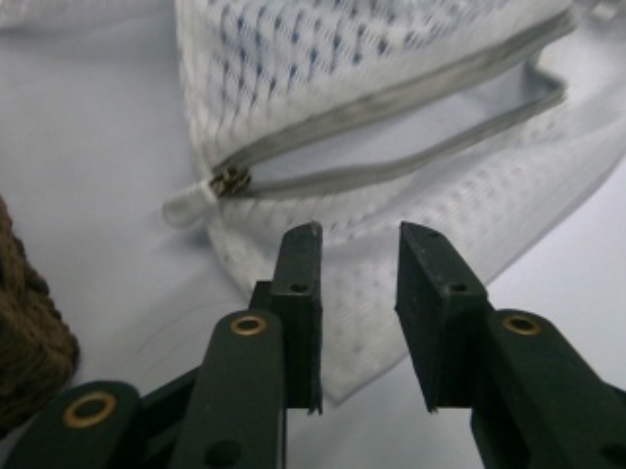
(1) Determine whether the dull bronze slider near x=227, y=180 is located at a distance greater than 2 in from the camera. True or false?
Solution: true
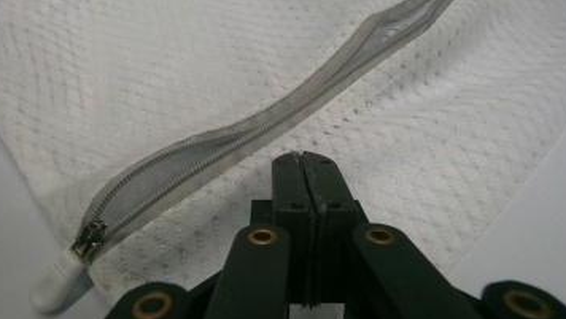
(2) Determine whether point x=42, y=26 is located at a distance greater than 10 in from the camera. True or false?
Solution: false
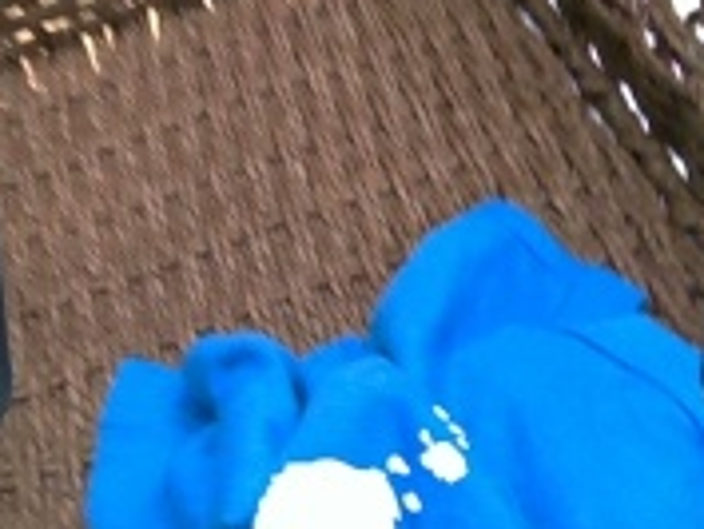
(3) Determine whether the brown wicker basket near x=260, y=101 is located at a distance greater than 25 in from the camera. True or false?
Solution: false
